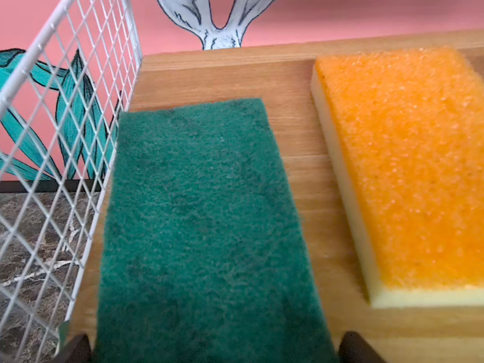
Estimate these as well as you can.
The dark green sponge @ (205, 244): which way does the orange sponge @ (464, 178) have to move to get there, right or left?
left
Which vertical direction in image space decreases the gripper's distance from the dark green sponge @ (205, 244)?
up
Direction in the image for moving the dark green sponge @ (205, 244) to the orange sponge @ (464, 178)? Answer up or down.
up
